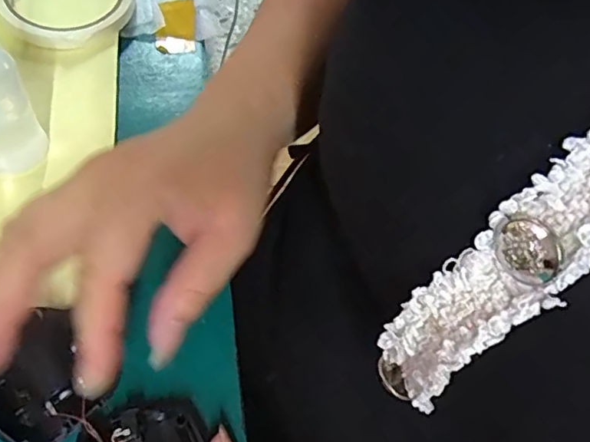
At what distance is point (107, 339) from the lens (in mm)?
202

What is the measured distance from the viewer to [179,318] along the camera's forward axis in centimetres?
22.0

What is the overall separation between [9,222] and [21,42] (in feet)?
0.573

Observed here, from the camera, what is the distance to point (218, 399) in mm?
245

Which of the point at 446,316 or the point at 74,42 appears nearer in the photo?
the point at 446,316

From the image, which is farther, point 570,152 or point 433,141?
point 433,141

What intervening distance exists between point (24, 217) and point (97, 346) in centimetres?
6.1

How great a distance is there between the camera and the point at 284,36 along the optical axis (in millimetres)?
289

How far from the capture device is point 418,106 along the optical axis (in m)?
0.242

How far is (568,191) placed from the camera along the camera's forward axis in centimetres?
13.6

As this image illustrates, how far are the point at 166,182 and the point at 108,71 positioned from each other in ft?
0.534

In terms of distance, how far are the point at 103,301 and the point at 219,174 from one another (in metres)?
0.068

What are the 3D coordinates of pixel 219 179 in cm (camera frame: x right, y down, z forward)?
(-3.2, -1.8, 22.2)

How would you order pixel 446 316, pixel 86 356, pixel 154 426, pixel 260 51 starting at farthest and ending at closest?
pixel 260 51
pixel 154 426
pixel 86 356
pixel 446 316

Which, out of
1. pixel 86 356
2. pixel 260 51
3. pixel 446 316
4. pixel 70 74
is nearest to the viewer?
pixel 446 316

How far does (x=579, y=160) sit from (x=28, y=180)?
262 millimetres

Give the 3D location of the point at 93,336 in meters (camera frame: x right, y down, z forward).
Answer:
(-0.076, 0.044, 0.201)

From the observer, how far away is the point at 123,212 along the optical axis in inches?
7.82

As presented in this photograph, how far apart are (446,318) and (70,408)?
0.524ft

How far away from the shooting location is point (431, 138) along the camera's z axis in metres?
0.245

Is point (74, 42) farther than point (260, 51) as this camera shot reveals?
Yes

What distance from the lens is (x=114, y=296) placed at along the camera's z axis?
0.202 m

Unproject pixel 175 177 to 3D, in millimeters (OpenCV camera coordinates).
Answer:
(-48, -17, 211)
